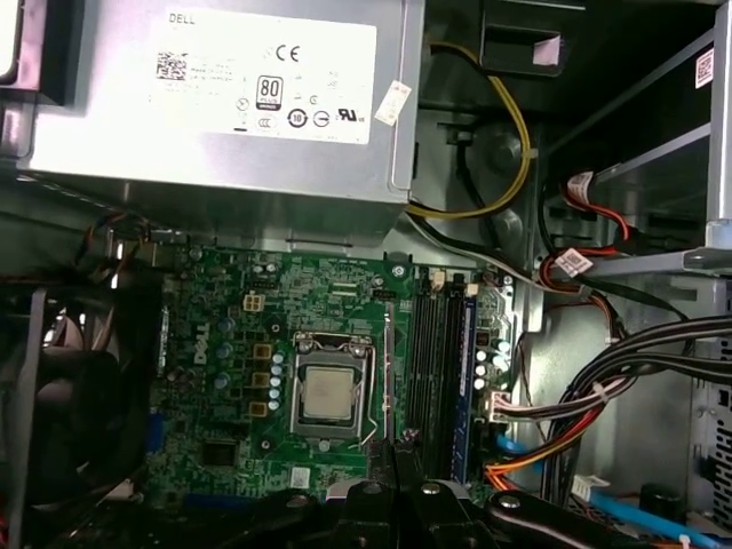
The distance between the lens and the point at 46,318 is 14.9 cm.
The distance between the lens and the point at 81,342 is 19.0 cm.
The depth at the point at 236,144 is 15.5 cm.
